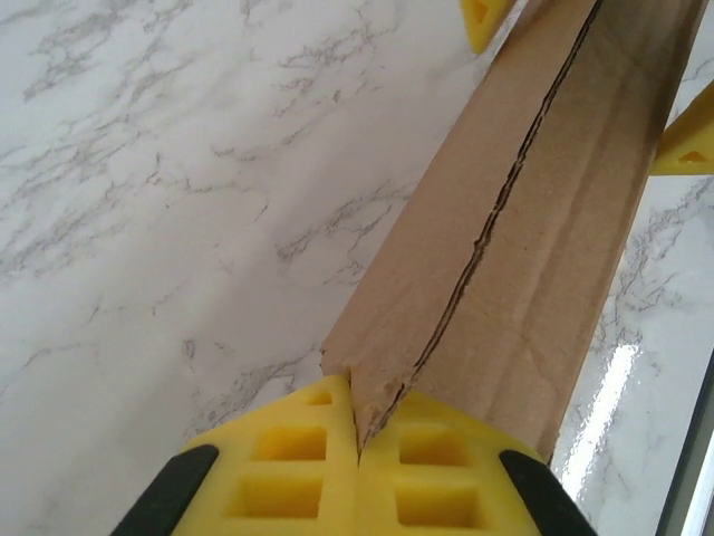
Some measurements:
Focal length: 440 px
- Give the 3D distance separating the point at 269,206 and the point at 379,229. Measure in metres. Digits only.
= 0.081
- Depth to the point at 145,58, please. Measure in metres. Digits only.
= 0.378
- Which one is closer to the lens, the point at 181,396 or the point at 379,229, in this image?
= point at 181,396
